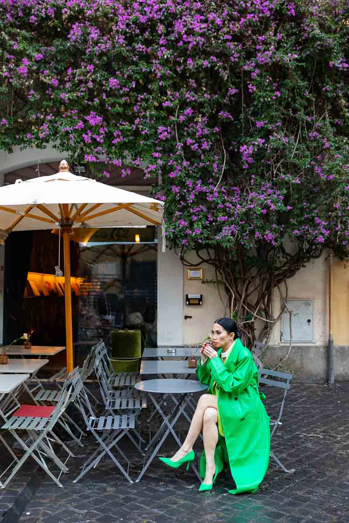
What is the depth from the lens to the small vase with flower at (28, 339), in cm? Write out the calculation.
Opposite edges: (31, 329), (27, 350)
Actual size across the view ≈ 26.4 cm
Size in pixels = √((31 − 27)² + (350 − 329)²) = 21 px
Focal length ≈ 570 px
Depth = focal length × actual size / size in pixels = 570 × 26.4 / 21 = 716.6 cm
